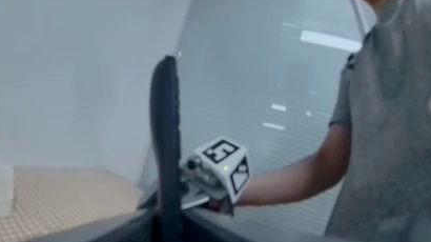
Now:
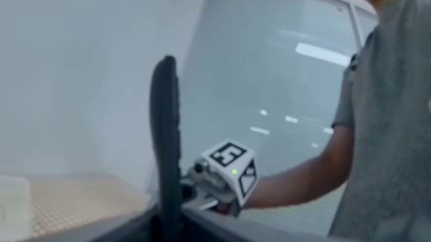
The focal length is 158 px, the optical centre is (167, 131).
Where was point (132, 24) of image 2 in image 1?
[122, 24]
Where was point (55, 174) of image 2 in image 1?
[50, 167]
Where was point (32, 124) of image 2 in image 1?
[27, 121]
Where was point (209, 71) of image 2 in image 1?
[199, 63]
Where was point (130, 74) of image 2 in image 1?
[123, 72]
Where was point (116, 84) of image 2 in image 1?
[108, 83]
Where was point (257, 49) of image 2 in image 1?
[248, 38]
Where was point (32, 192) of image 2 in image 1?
[24, 180]
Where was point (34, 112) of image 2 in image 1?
[28, 110]
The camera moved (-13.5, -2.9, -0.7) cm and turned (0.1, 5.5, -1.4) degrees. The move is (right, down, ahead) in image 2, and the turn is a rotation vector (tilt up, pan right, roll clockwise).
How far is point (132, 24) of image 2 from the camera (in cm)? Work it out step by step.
Same point in image 1: (122, 24)
Lens distortion: too large to triangulate
Depth ~ 83.0 cm
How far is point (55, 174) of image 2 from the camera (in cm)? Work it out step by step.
Same point in image 1: (50, 167)
Lens distortion: too large to triangulate
Depth ~ 63.7 cm
